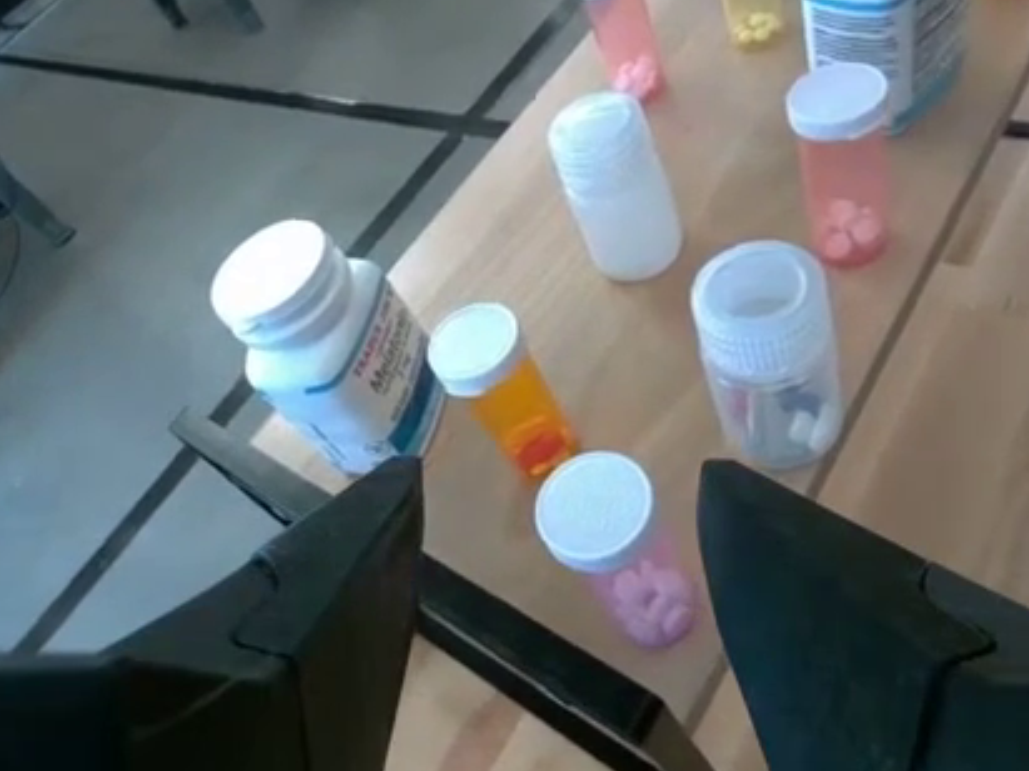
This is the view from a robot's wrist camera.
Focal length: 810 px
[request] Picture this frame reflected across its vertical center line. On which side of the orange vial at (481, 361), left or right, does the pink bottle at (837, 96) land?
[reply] Left
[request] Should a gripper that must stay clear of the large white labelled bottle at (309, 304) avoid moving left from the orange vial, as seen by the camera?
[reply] Yes
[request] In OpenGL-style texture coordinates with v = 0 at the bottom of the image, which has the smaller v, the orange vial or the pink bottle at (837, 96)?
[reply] The orange vial
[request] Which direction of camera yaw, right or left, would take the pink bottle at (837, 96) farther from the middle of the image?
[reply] Left
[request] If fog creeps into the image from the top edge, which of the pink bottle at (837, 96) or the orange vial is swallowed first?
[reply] The pink bottle
